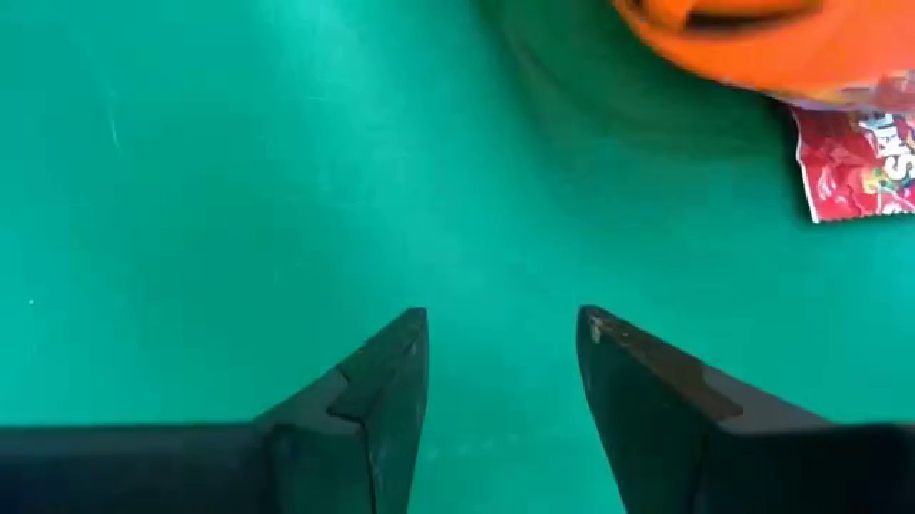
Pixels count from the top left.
(1) In gripper coordinates, how is the red packet @ <855, 144> offset from the fingertips?
Solution: right: 6.1 inches / up: 1.3 inches / forward: 3.9 inches
